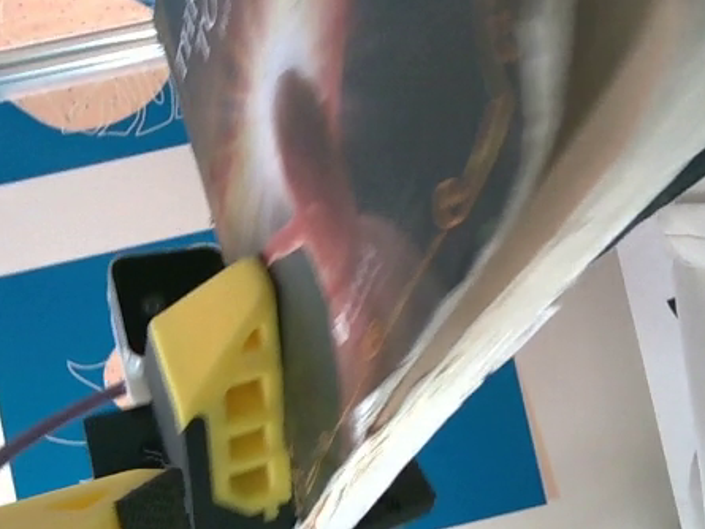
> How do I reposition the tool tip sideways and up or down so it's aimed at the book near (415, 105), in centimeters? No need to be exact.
Left by 1 cm, up by 6 cm
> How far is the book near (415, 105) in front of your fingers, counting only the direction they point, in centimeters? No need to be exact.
2 cm
